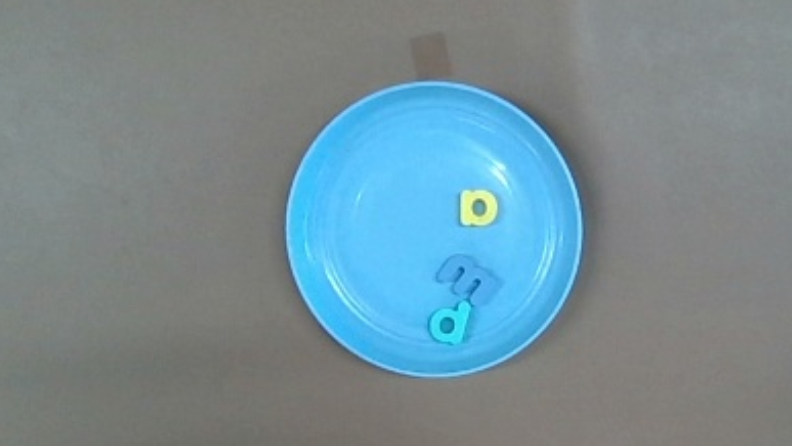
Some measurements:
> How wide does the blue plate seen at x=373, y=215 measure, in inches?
7.7 inches
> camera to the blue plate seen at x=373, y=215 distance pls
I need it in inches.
21.4 inches
